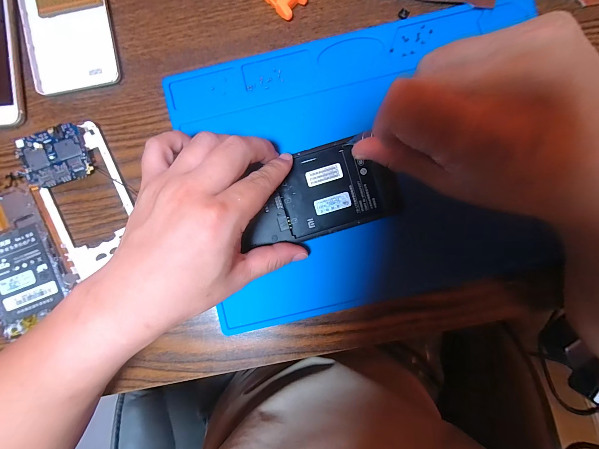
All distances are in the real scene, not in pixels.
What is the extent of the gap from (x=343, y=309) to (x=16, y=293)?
0.29 metres

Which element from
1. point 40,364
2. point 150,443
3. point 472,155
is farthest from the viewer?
point 150,443

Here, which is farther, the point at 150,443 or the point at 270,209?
the point at 150,443

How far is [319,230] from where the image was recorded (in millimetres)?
228

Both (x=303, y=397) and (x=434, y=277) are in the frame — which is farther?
(x=303, y=397)

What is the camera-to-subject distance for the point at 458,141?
111 mm

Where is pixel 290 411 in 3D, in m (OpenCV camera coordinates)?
(-0.010, 0.199, 0.284)

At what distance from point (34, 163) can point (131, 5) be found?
0.16 meters

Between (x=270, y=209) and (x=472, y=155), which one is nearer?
(x=472, y=155)

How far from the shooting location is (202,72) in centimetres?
23.1

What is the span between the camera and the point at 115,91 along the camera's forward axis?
0.23 meters

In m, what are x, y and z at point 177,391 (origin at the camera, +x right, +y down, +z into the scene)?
(-0.216, 0.298, 0.474)

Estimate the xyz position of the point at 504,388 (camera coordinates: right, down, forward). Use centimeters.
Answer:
(33.0, 26.3, 42.8)

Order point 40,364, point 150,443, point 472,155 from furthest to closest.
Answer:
point 150,443, point 40,364, point 472,155

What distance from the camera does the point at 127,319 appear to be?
16.3 cm

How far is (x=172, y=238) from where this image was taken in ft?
0.52

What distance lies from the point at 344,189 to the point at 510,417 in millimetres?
476

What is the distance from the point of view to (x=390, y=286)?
0.24m

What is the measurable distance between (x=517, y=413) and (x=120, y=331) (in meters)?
0.55

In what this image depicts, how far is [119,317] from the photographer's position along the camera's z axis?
0.16 meters

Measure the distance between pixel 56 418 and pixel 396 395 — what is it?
317 millimetres

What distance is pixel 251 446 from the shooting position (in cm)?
24.7

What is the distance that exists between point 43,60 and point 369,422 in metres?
0.46
